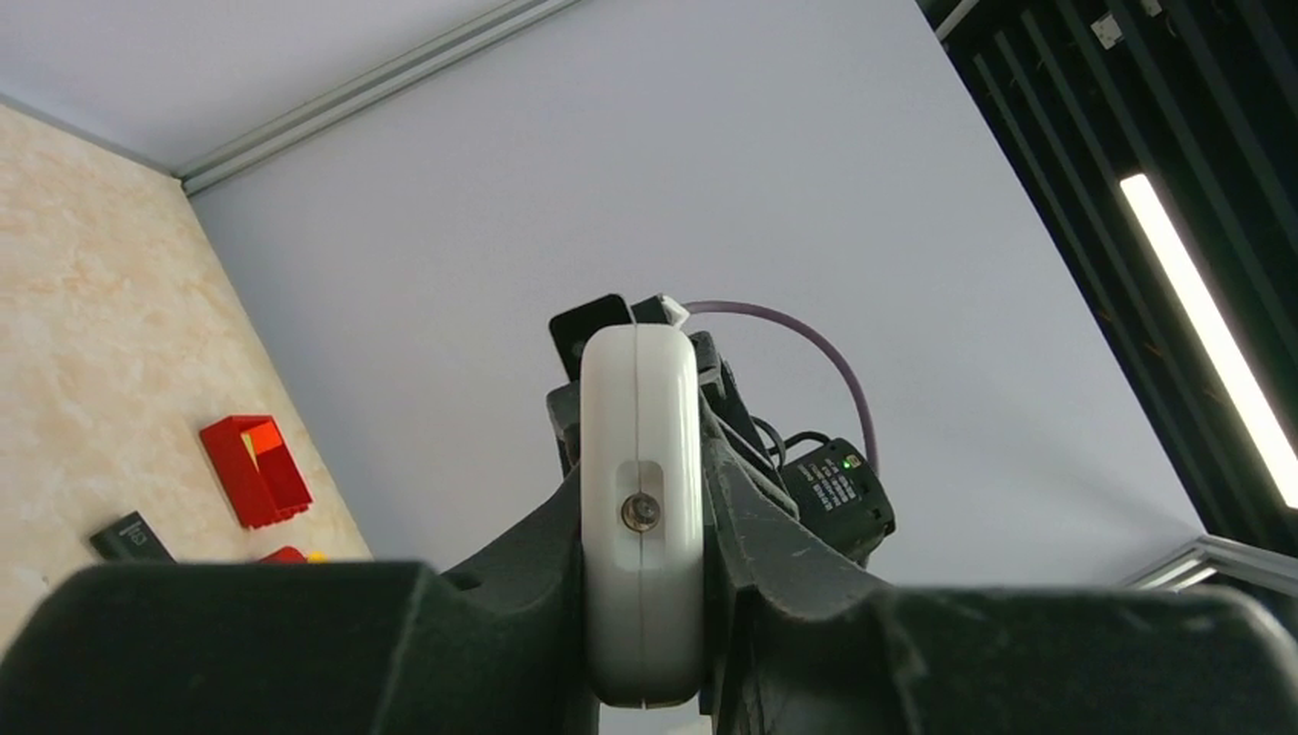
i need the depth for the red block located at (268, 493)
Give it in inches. Roughly 23 in
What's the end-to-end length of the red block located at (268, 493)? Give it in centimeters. Roughly 10 cm
